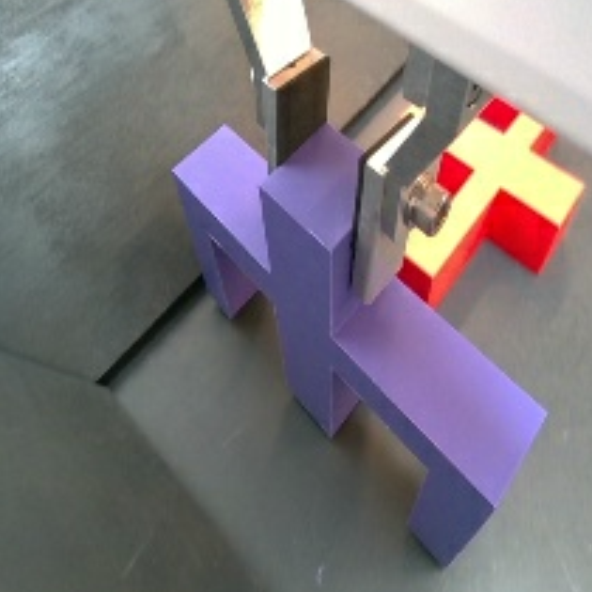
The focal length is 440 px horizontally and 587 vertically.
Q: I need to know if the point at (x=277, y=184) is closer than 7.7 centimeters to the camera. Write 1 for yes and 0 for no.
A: 0
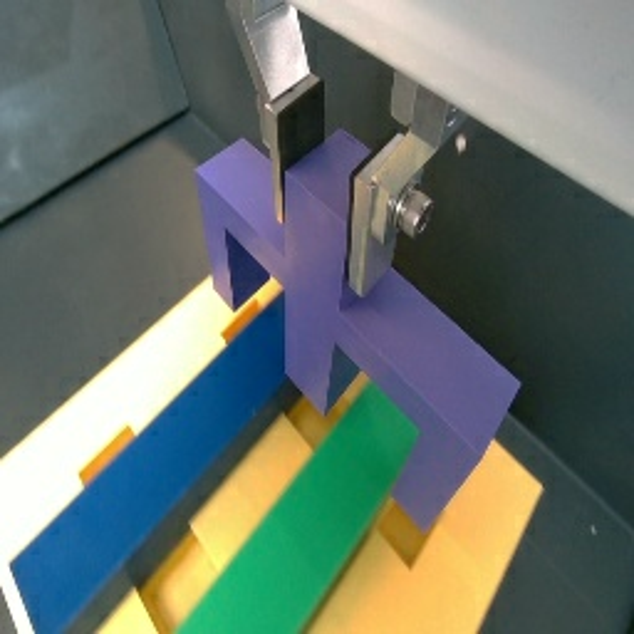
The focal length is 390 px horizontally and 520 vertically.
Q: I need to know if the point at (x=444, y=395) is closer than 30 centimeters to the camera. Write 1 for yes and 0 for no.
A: 1
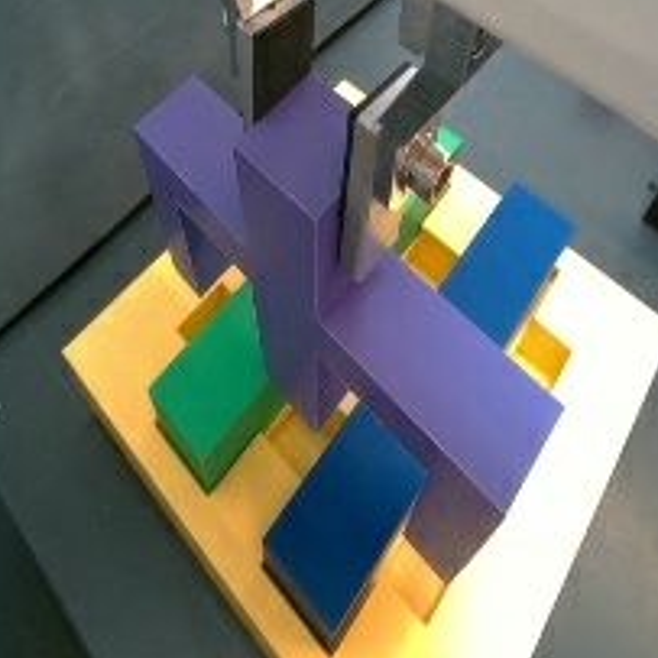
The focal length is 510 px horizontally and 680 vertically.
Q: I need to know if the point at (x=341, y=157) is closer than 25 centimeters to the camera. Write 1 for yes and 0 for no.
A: 1
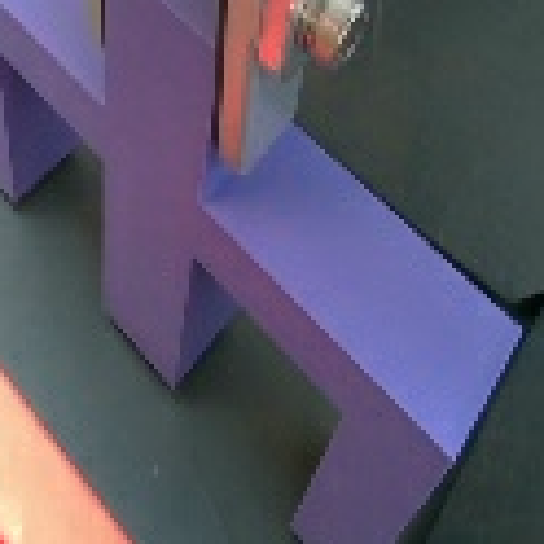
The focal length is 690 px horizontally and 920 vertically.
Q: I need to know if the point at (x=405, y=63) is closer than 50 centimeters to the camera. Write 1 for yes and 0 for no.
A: 1
